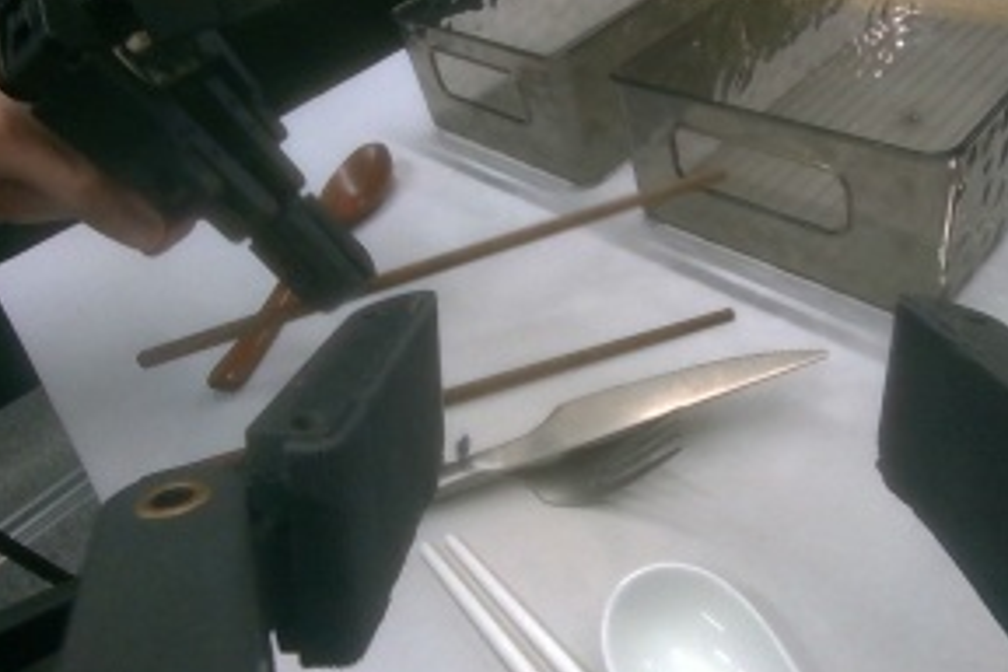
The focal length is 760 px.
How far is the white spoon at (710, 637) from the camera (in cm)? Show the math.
Real size: about 4.6 cm
Opposite edges: (603, 637), (775, 637)
Size in pixels = 775 - 603 = 172 px
Depth = focal length * real size / size in pixels = 760 * 4.6 / 172 = 20.3 cm
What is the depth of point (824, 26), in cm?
43.3
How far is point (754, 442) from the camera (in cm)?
26.6
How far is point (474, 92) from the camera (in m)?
0.43
